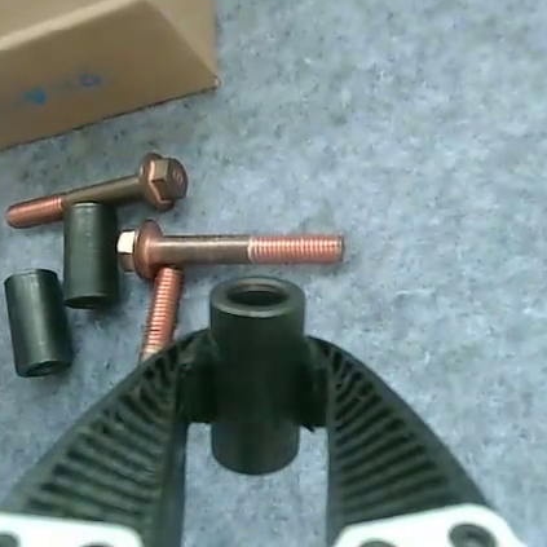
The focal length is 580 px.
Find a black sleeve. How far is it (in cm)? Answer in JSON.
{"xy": [254, 314], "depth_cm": 10.2}
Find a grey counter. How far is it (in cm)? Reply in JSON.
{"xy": [485, 119], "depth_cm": 18.5}
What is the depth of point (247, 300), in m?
0.11
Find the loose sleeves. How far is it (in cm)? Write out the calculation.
Pixel: (89, 251)
Edge pixels: (89, 202), (91, 308)
Apparent size = sqrt((91 - 89)^2 + (308 - 202)^2) = 106 px
Real size ≈ 3.7 cm
Distance = focal length * real size / apparent size = 580 * 3.7 / 106 = 20.2 cm
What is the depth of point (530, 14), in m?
0.19
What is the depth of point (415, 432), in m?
0.09
